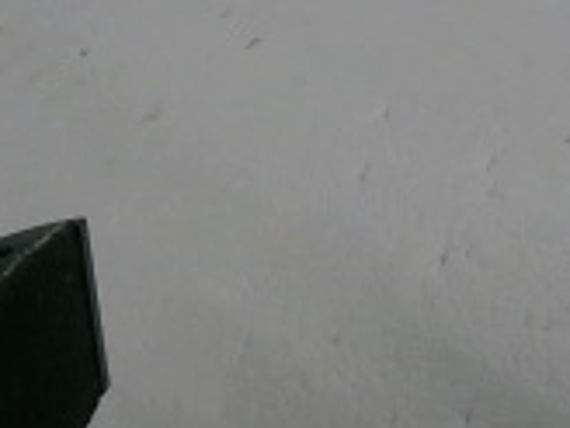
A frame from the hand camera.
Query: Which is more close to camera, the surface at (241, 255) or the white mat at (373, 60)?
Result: surface at (241, 255)
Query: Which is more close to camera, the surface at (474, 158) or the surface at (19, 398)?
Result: surface at (19, 398)
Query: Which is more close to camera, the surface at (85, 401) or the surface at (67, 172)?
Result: surface at (85, 401)
